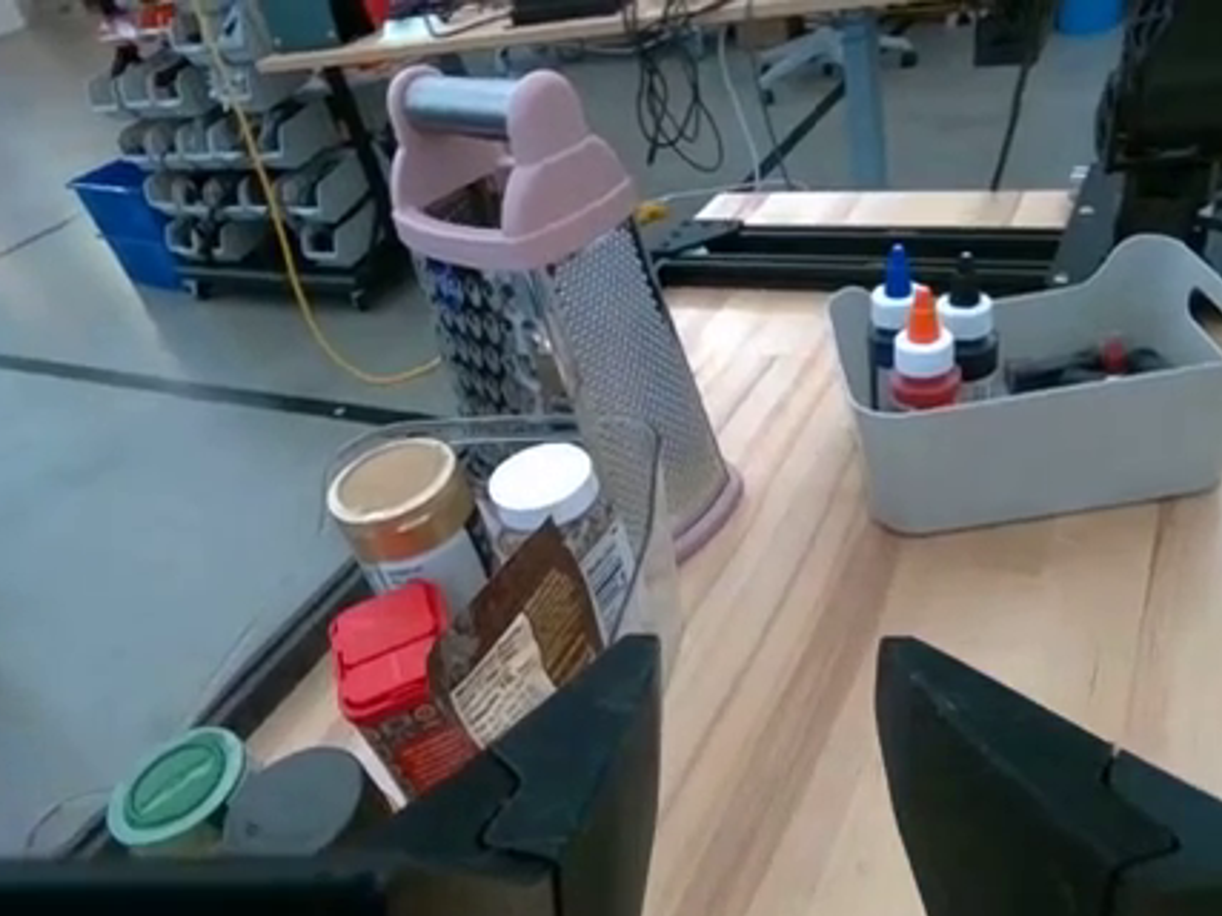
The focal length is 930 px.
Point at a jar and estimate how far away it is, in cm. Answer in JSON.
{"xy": [399, 496], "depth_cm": 39.4}
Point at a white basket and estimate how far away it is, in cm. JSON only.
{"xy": [1117, 442], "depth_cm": 43.8}
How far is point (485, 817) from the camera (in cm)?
6.4
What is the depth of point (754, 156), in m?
3.074
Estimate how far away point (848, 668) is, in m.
0.421
